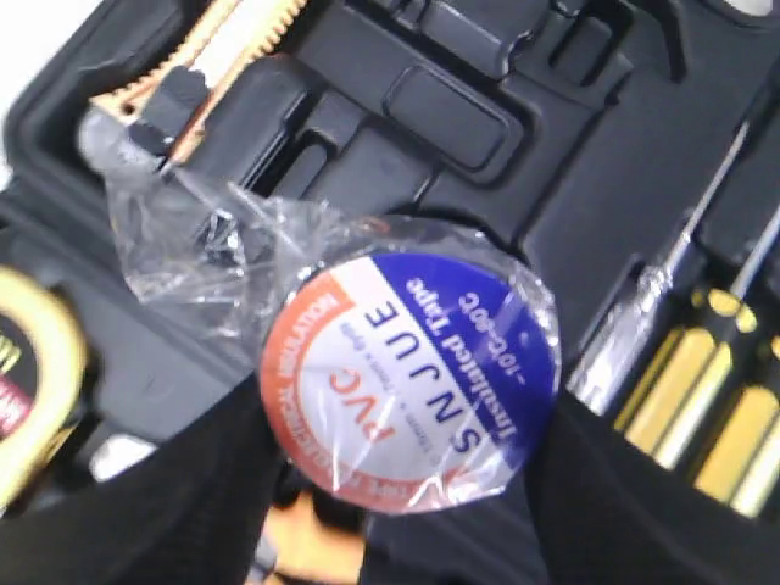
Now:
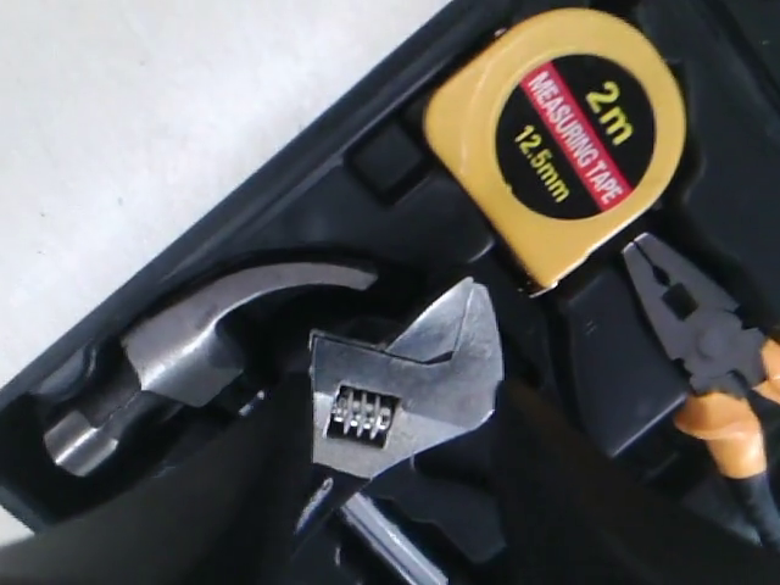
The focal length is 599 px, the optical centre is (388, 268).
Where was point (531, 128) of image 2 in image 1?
out of view
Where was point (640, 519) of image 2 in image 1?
on the gripper
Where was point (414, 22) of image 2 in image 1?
out of view
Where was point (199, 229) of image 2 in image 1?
out of view
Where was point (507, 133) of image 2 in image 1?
out of view
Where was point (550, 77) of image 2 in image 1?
out of view
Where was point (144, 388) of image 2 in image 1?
out of view
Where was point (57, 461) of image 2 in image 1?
out of view
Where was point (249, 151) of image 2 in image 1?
out of view
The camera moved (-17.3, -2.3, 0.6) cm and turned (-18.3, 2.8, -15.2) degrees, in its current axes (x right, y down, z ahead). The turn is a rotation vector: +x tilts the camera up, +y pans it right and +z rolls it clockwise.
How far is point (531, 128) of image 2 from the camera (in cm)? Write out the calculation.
In image 1: out of view, so can't triangulate
Depth ≈ 15.6 cm
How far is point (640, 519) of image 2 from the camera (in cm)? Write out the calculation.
In image 1: it moves with the camera, so can't triangulate
Depth ≈ 7.0 cm
